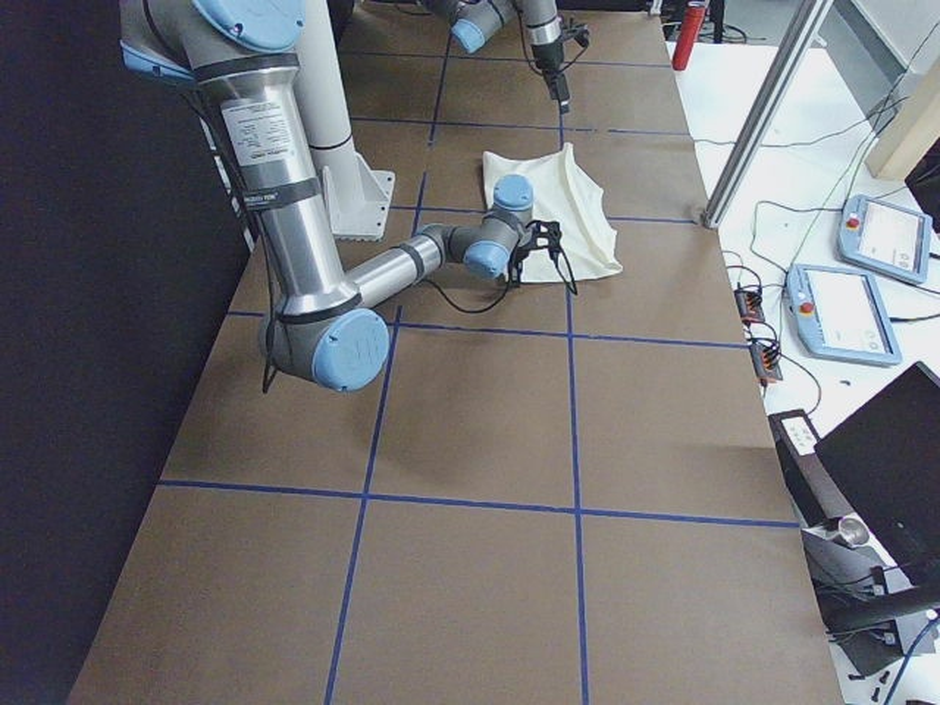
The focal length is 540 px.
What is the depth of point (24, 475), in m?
0.769
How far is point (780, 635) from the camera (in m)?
0.888
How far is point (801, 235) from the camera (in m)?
1.565
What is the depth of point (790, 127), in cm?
188.3
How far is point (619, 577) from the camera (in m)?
0.938
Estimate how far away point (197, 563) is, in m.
0.953
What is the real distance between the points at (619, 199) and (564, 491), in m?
0.864
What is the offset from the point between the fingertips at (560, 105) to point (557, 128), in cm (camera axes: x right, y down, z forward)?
3.9, -5.2, 28.5
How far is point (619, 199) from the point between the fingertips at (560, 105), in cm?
29.8
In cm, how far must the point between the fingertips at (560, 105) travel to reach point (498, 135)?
30.5
